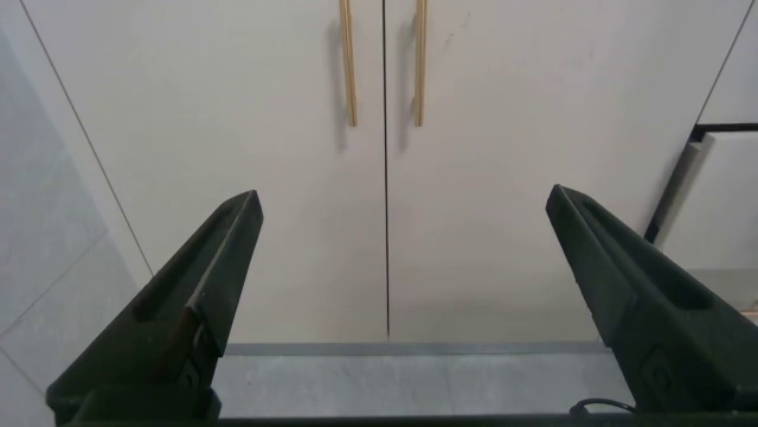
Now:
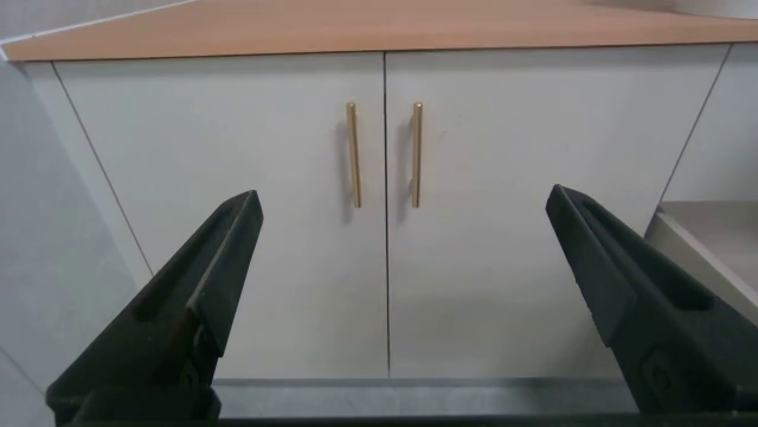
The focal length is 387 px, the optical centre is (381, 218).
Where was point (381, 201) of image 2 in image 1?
[380, 123]
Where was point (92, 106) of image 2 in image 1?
[50, 1]
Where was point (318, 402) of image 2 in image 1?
[311, 371]
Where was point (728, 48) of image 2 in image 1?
out of view
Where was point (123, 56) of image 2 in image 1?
out of view
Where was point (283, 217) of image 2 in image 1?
[270, 144]
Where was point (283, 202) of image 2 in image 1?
[270, 124]
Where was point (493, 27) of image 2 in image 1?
out of view
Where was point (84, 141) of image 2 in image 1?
[44, 48]
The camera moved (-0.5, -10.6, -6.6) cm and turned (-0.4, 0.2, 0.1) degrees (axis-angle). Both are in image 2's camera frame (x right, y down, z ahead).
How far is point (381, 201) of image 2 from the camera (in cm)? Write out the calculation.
In image 1: (380, 123)
Lens distortion: small
Without the rotation = (380, 123) rotated by (0.4, -0.2, -0.1) degrees = (378, 120)
Disparity in y = 120 - 201 = -81 px
Pixels from centre = 120 - 218 = -98 px
Depth = (focal length * move down - pixels from centre * move ahead) / disparity = (387 * (-10.6) - (-98) * (-6.6)) / (-81) = (-4102.2 - 646.8) / (-81) = -4749 / (-81) = 58.6 cm
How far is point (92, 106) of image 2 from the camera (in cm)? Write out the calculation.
In image 1: (50, 1)
Lens distortion: too large to triangulate
Estimated depth ~ 50.2 cm
